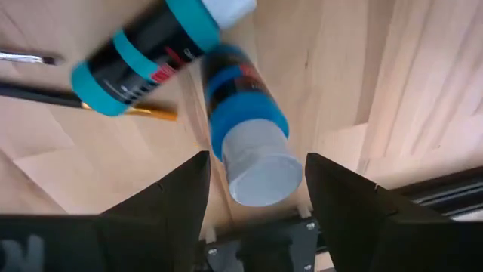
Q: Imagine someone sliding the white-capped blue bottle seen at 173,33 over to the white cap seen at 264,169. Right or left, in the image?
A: Right.
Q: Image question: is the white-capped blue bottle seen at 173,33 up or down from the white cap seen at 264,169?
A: Up.
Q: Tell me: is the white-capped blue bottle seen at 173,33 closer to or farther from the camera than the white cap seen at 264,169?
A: Farther.
